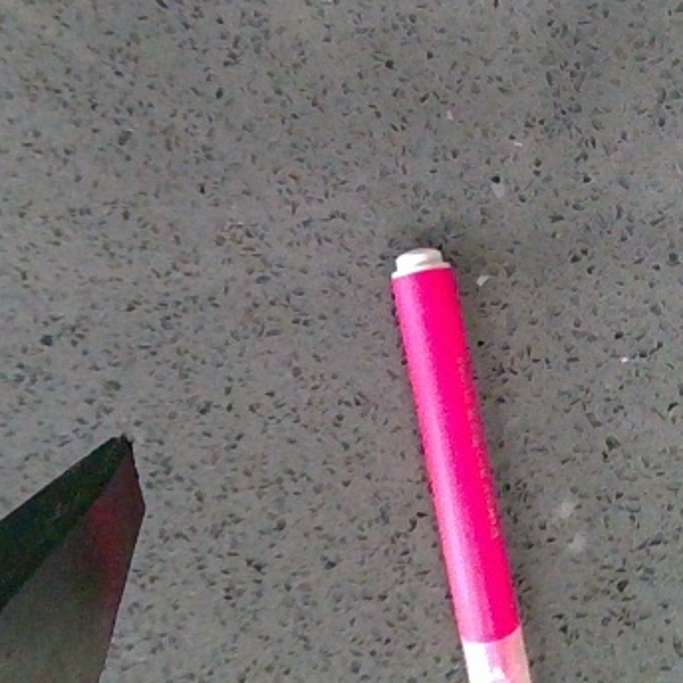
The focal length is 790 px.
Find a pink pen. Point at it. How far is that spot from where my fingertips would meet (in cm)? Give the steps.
Where the fingertips would meet: at (448, 465), depth ≈ 10.0 cm
Pink pen: at (427, 298), depth ≈ 19.5 cm
Ahead = object depth - fingertip depth = 19.5 - 10.0 = 9.5 cm
Right of the fingertips ≈ 0.2 cm
Down from the fingertips ≈ -2.0 cm
Total distance = √(ahead² + right² + down²) = √(9.5² + 0.2² + (-2.0)²) = 9.7 cm
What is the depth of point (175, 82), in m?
0.223
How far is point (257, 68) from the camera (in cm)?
21.9
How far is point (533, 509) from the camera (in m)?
0.199
